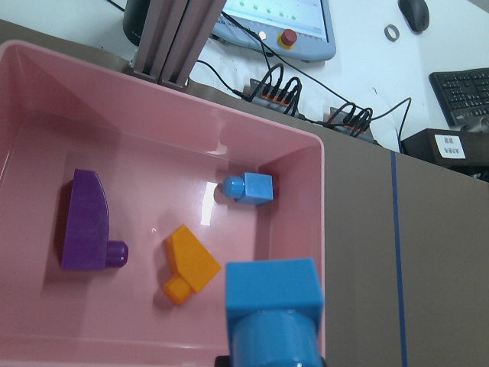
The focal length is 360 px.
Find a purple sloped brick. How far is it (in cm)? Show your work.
Pixel: (85, 222)
Opposite edges: (93, 270), (103, 188)
Size in the image = sqrt((103 - 93)^2 + (270 - 188)^2) = 83 px
True size: about 7.9 cm
Depth = focal length * true size / size in the image = 360 * 7.9 / 83 = 34.3 cm
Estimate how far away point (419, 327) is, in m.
0.523
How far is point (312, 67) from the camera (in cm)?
73.6
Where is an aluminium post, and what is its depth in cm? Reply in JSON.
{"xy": [172, 38], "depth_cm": 36.4}
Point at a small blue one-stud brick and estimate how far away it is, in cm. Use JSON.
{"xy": [248, 188], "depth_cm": 42.9}
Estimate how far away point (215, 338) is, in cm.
39.3
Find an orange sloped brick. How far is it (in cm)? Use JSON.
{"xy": [191, 260], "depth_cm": 37.5}
